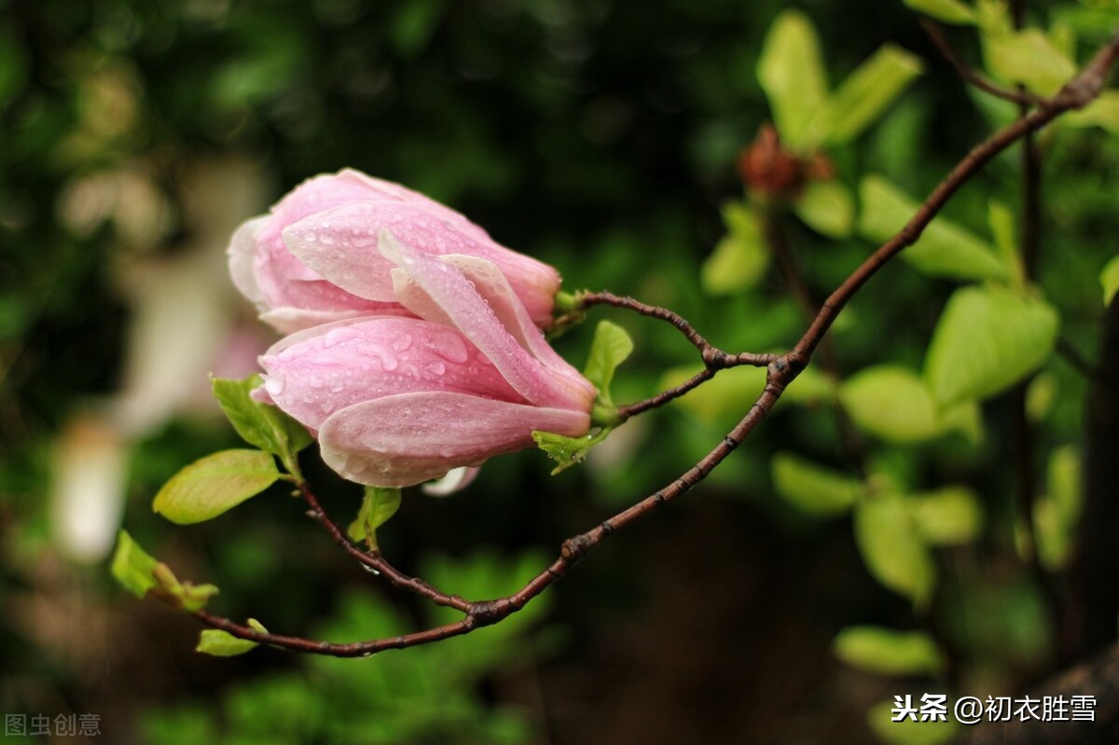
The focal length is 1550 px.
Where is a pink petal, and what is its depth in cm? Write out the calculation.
Pixel: (420, 231)
Endpoints: (285, 229), (559, 276)
Apparent size = √((559 - 285)² + (276 - 229)²) = 278 px
True size ≈ 6.3 cm
Distance = focal length · true size / apparent size = 1550 · 6.3 / 278 = 35.1 cm
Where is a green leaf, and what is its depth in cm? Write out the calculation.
Pixel: (932, 241)
Endpoints: (860, 196), (1001, 279)
Apparent size = √((1001 - 860)² + (279 - 196)²) = 164 px
True size ≈ 4.7 cm
Distance = focal length · true size / apparent size = 1550 · 4.7 / 164 = 44.4 cm
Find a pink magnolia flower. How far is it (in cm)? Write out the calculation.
Pixel: (426, 373)
Endpoints: (255, 393), (574, 369)
Apparent size = √((574 - 255)² + (393 - 369)²) = 320 px
True size ≈ 7.2 cm
Distance = focal length · true size / apparent size = 1550 · 7.2 / 320 = 34.9 cm
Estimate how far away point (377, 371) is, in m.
0.345
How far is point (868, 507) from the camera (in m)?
0.531
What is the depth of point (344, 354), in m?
0.343
